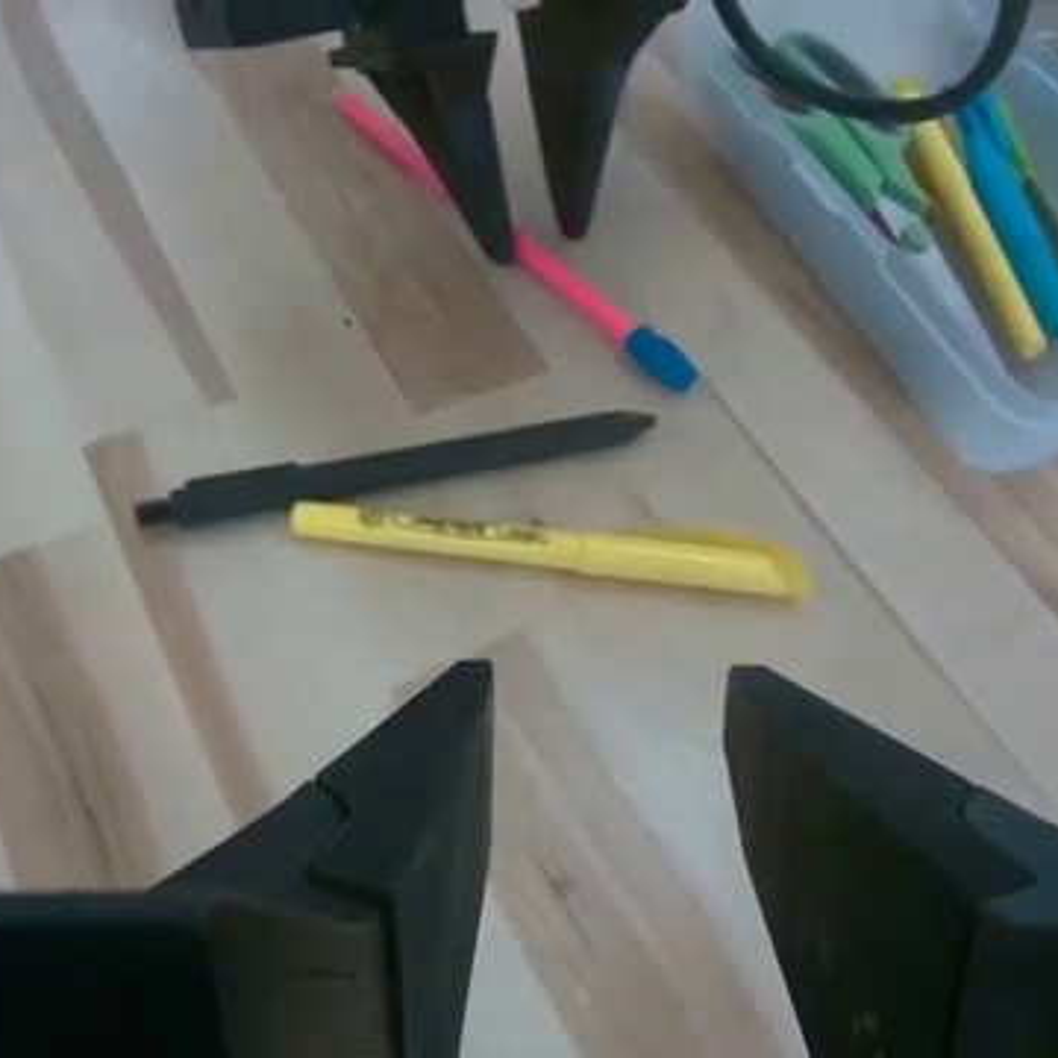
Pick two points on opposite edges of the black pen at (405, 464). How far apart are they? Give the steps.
True size ≈ 14.4 cm
Opposite edges: (136, 514), (653, 420)
Size in pixels = √((653 − 136)² + (514 − 420)²) = 525 px
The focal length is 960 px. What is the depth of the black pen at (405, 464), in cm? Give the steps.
Distance from the camera = focal length × true size ÷ size in pixels = 960 × 14.4 ÷ 525 = 26.3 cm
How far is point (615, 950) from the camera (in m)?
0.205
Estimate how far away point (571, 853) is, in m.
0.215
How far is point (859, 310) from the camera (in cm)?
31.3
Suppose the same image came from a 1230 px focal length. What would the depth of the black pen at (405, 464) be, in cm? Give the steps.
Distance from the camera = focal length × true size ÷ size in pixels = 1230 × 14.4 ÷ 525 = 33.7 cm
